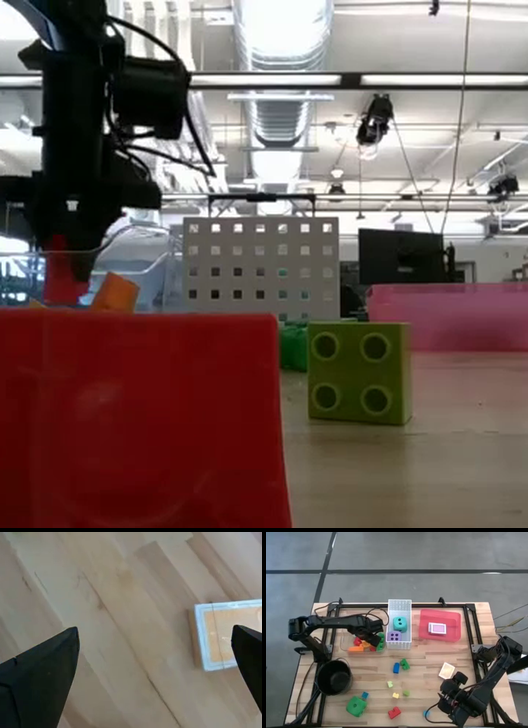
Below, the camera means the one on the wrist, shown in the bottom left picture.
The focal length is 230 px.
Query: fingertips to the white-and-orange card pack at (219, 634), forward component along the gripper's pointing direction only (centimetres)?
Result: 10.8 centimetres.
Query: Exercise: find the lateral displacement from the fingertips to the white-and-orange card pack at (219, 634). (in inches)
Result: My estimate is 2.7 inches right.
